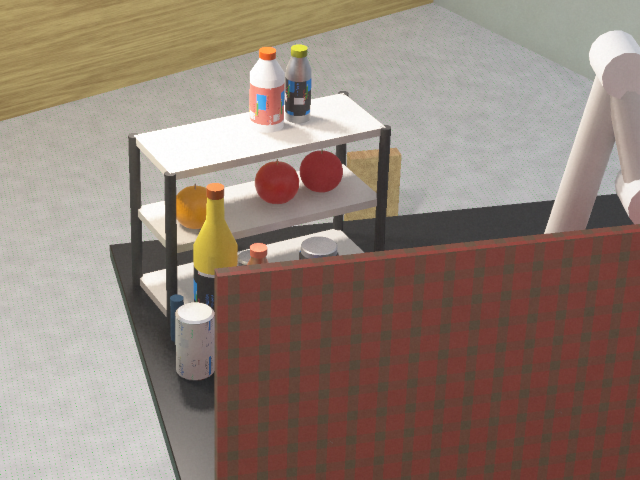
<question>which is nearer, point (x=404, y=386) or the can at (x=194, y=341)</question>
<answer>point (x=404, y=386)</answer>
<question>How far away from the viewer does the bottle at (x=298, y=86) sit? Round it.</question>
<answer>Roughly 3.1 meters from the viewpoint.</answer>
<question>Estimate, in the real 3D scene, the distance from the bottle at (x=298, y=86) to point (x=86, y=96). Round it.</question>
<answer>About 2.9 meters, straight-line.</answer>
<question>What depth would a depth sensor at the camera report for point (x=262, y=142)? Round it.</question>
<answer>Somewhere near 3.1 meters.</answer>
<question>How far is point (x=262, y=142) away from the can at (x=194, y=341)? Round it.</question>
<answer>About 0.4 meters.</answer>
<question>Could you estimate how far point (x=86, y=96) is from the camera? Round it.</question>
<answer>5.9 meters, roughly.</answer>
<question>From where the camera is, is point (x=186, y=323) the more distant one compared to point (x=509, y=143)?</question>
<answer>no</answer>
